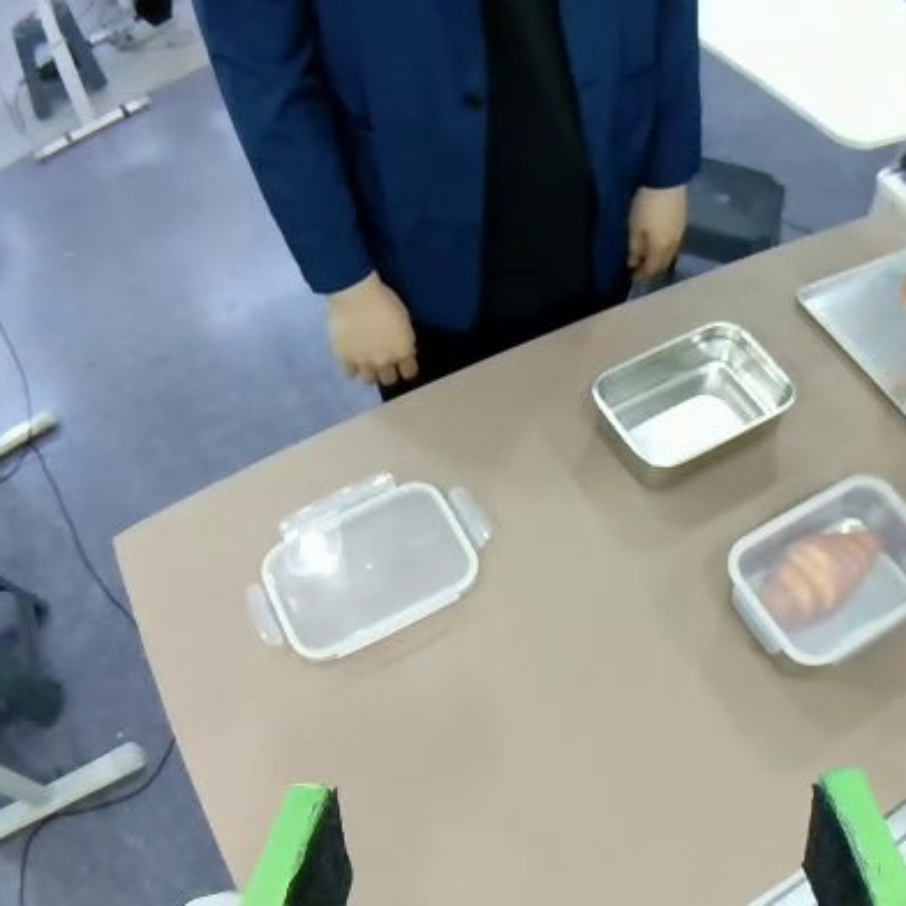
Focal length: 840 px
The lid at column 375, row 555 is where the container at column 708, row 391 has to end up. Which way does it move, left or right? Left.
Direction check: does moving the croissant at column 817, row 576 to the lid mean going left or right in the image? Left.
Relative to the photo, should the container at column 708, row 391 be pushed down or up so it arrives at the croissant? Down.
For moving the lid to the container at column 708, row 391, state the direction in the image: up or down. Up.
